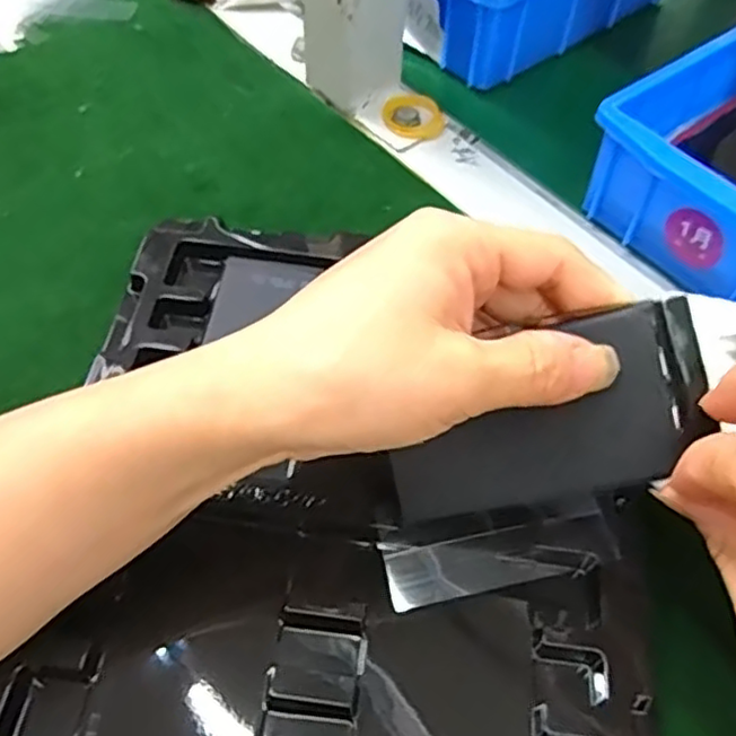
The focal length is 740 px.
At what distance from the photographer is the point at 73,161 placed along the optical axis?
38.8 cm

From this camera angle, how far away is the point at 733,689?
25.0cm

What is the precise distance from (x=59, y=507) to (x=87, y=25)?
1.250ft

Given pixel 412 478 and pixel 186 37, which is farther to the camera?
pixel 186 37

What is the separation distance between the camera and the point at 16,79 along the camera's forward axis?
428 mm

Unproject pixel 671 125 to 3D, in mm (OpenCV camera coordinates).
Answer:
(159, -127, 386)

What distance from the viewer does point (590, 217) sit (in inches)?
14.91

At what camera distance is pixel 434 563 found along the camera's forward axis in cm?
26.3

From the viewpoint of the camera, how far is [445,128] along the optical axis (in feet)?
1.362

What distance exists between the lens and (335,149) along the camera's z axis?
40.4 cm

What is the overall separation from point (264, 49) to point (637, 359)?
0.333 meters

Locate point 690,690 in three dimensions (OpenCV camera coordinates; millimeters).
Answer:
(108, 108, 248)

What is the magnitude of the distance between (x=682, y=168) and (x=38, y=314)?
0.957 feet

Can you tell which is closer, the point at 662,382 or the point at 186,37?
the point at 662,382

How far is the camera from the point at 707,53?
36.0 centimetres

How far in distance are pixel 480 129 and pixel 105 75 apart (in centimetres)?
23.4

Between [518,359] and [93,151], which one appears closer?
[518,359]

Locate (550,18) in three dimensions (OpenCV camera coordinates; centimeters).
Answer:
(10.6, -20.4, 42.9)

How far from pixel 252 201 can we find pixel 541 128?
8.73 inches

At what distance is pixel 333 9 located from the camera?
37.3 cm

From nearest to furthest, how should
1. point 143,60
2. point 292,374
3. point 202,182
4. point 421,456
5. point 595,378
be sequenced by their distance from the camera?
1. point 292,374
2. point 595,378
3. point 421,456
4. point 202,182
5. point 143,60

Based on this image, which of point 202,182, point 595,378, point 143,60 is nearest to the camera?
point 595,378

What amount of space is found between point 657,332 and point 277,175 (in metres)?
0.231
